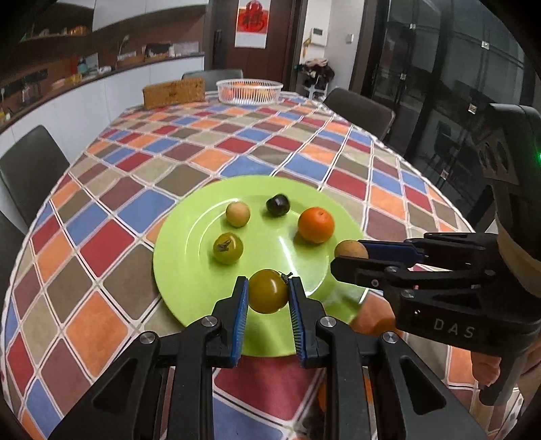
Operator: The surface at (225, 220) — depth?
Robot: approximately 234 millimetres
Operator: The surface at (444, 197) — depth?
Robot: approximately 354 millimetres
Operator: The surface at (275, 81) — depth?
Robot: approximately 1918 millimetres
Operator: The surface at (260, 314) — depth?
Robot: approximately 160 millimetres
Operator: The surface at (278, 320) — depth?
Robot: approximately 156 millimetres
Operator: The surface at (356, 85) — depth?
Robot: approximately 1400 millimetres
